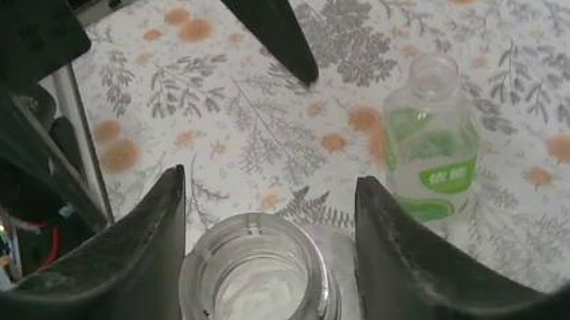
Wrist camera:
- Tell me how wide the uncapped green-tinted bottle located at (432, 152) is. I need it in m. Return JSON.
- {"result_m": 0.061}
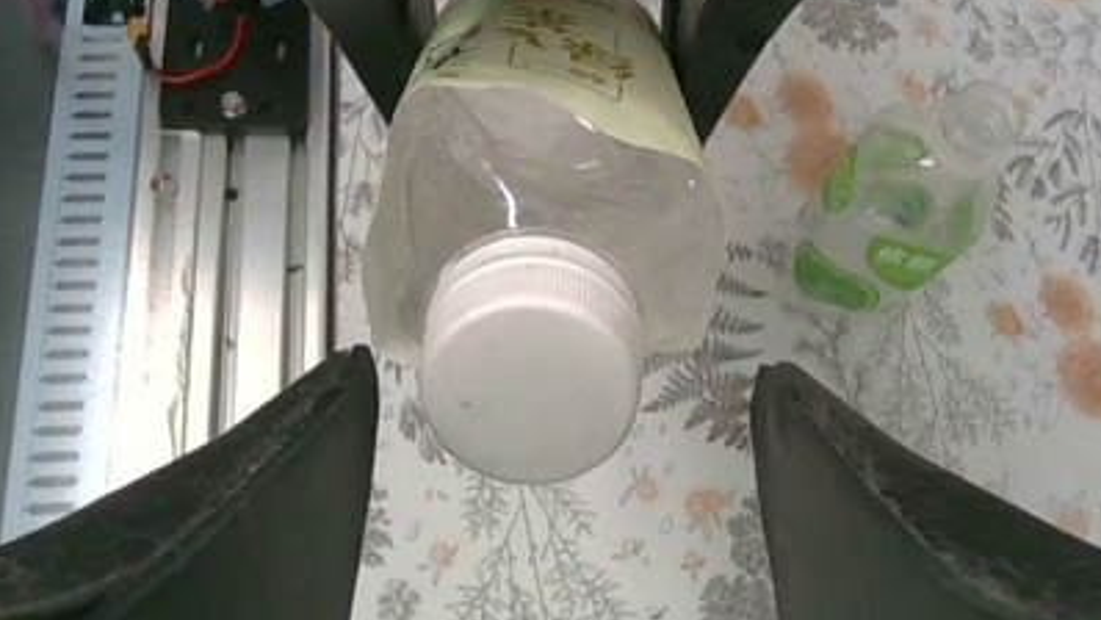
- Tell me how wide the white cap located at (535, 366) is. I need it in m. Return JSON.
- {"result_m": 0.030}
